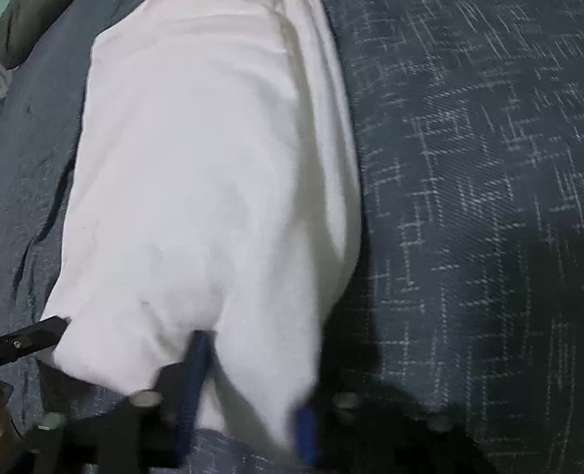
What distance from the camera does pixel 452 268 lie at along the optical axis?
9.0 cm

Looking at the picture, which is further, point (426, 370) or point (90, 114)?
point (90, 114)

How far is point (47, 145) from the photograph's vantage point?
31.6 centimetres

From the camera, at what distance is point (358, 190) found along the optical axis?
0.367ft

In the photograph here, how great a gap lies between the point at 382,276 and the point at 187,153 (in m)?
0.104

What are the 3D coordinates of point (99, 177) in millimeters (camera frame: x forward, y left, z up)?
(182, 128, 43)

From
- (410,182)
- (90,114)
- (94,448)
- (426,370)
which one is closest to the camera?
(94,448)

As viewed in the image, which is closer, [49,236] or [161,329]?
[161,329]

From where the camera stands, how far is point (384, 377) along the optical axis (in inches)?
3.62

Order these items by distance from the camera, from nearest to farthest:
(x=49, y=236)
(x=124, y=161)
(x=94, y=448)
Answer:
(x=94, y=448)
(x=124, y=161)
(x=49, y=236)

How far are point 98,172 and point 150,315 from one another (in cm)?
12.3

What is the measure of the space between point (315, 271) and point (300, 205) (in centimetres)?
2.2

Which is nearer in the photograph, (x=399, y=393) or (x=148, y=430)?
(x=148, y=430)

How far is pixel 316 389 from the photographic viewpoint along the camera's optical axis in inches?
3.48

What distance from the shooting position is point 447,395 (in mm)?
80

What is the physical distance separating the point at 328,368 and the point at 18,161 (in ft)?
1.989

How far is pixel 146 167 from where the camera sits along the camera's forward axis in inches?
6.16

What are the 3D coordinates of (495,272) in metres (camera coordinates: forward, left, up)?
(0.082, -0.063, -0.009)

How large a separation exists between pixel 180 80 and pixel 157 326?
0.136 metres

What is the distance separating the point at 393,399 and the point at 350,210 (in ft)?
0.211

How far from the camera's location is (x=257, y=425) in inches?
3.67

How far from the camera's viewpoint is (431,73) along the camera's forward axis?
110 mm

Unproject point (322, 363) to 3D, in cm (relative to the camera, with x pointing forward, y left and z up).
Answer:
(10.4, -1.2, -4.4)
